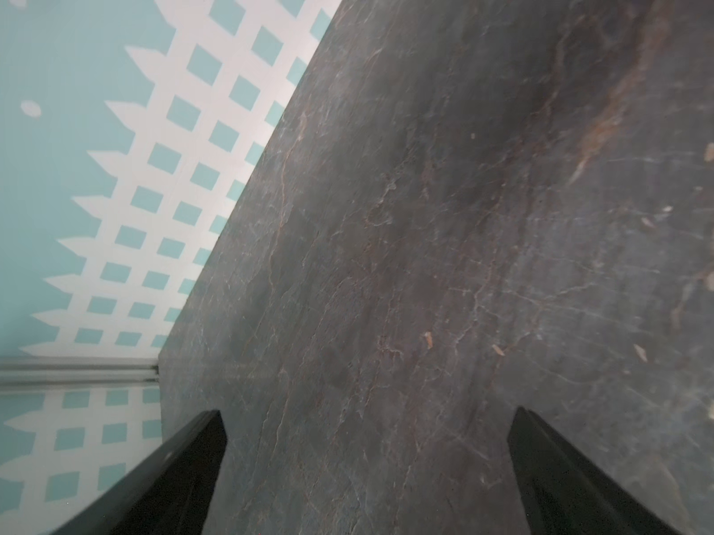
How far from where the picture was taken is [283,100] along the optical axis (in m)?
0.41

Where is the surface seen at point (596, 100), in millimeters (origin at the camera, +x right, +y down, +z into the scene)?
(117, -76, 140)

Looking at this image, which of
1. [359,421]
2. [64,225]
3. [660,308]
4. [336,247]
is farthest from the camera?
[64,225]

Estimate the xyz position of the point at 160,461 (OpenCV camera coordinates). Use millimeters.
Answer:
(-47, 43, 74)

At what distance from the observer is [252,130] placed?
415mm

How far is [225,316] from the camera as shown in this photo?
36.6cm

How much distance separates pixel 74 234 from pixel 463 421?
0.49 m

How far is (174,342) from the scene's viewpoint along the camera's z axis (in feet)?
1.54

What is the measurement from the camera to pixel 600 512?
0.06 meters

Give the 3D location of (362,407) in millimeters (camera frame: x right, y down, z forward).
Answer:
(4, 86, 198)

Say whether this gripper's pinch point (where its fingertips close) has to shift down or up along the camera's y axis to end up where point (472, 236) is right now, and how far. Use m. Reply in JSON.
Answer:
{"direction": "up", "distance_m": 0.065}

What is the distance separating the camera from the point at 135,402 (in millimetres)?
520

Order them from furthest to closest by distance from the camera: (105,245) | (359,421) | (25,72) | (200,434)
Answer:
(105,245), (25,72), (359,421), (200,434)

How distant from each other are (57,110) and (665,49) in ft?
1.62

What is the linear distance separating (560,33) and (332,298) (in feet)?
0.69

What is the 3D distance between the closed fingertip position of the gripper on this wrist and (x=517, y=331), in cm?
9.1

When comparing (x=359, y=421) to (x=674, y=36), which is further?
(x=359, y=421)

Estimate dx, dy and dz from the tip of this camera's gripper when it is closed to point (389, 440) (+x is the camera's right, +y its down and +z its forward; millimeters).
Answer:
(17, 48, 83)

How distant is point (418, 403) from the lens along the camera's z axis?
0.17 metres

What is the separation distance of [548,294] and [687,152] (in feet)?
0.24

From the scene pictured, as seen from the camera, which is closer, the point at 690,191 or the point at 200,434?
the point at 200,434

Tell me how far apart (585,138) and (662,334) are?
0.09 meters

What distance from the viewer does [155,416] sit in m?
0.52

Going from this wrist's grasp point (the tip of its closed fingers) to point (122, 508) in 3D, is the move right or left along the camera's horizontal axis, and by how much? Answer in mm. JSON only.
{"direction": "left", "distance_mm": 49}

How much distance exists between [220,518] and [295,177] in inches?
12.39

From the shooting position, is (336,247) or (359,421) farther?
(336,247)

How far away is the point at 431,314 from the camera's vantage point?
17.8 centimetres
